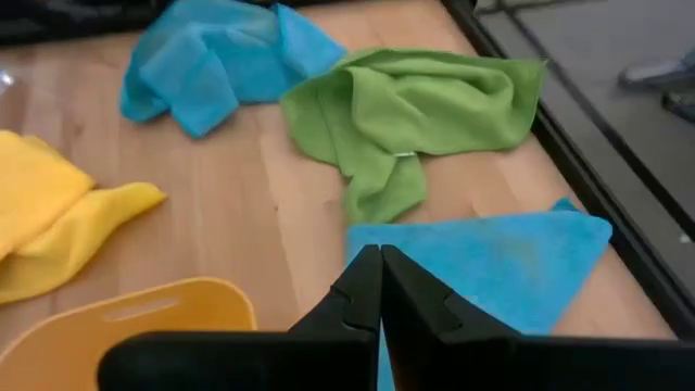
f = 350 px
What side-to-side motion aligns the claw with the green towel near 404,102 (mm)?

right: 43 millimeters

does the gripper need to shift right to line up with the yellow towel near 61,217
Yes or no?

no

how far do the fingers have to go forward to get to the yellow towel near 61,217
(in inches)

6.6 inches

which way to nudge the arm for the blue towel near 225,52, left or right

left

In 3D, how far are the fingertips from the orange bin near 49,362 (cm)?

23.4 centimeters

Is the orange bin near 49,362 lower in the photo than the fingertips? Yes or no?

yes

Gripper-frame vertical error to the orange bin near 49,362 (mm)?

down: 113 millimeters

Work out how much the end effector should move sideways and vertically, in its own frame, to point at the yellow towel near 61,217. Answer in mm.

left: 251 millimeters, down: 62 millimeters

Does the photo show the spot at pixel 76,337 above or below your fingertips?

below

